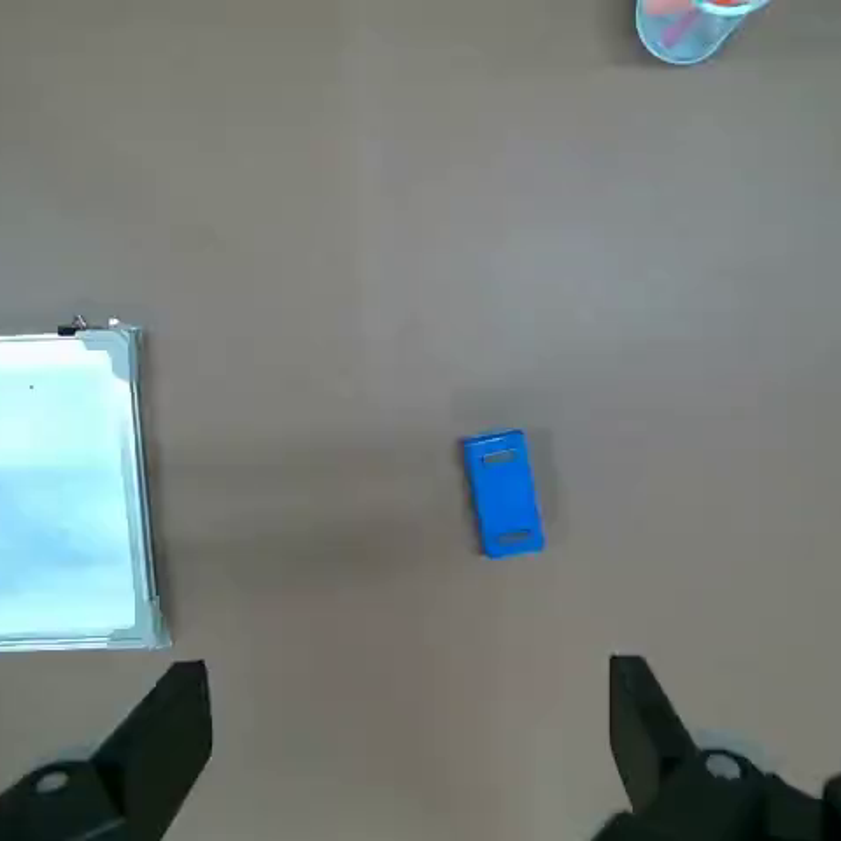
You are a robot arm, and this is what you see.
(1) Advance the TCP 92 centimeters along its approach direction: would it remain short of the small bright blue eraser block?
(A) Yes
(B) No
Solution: (B)
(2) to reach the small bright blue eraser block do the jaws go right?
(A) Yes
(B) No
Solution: (A)
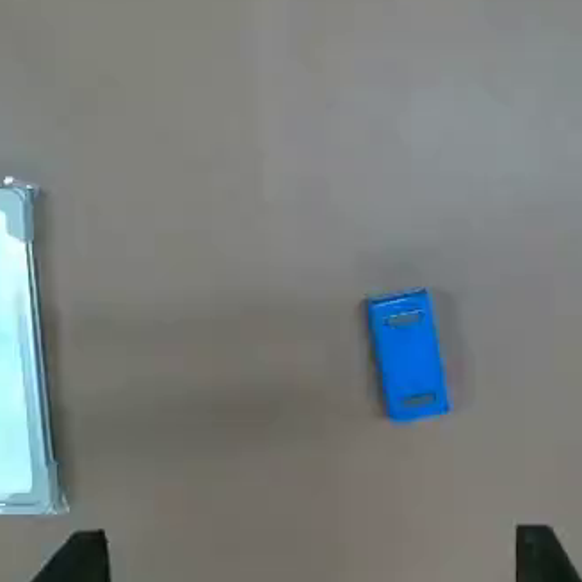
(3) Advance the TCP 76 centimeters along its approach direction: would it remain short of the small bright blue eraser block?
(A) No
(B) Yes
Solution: (A)
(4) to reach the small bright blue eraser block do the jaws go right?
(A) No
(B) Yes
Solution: (B)
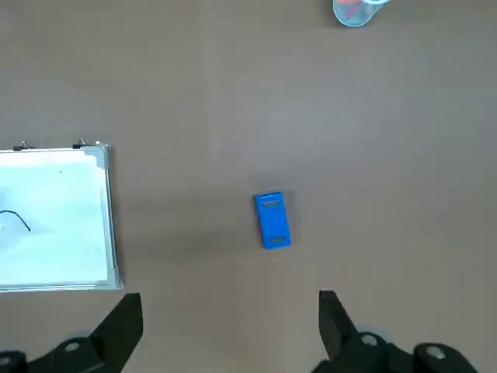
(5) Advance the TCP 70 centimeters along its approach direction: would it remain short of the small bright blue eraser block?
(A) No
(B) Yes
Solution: (A)
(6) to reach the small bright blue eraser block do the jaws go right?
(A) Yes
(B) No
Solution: (A)
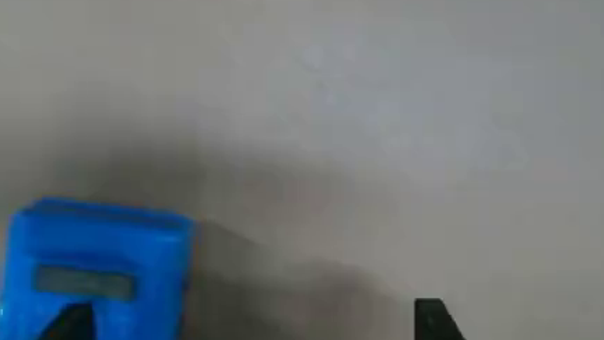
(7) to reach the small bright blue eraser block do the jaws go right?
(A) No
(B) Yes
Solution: (A)
